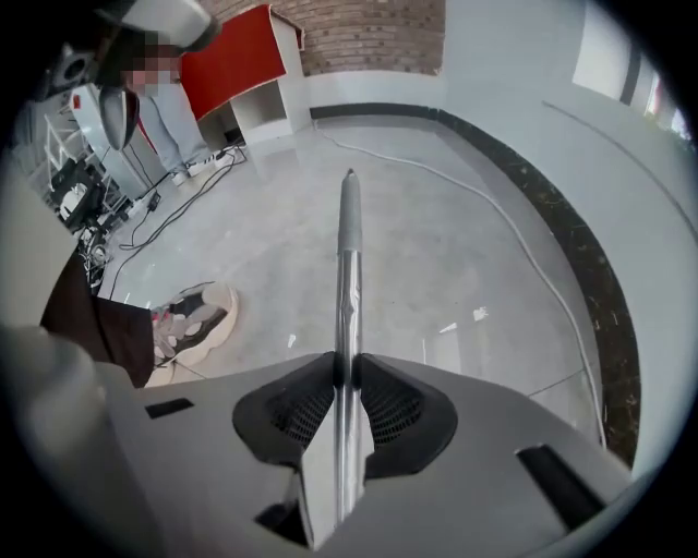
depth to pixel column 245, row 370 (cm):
18.2
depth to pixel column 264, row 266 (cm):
26.4
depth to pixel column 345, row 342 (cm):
11.4
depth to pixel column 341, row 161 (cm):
44.1
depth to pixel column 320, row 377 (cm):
9.2
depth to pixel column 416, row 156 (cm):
44.2
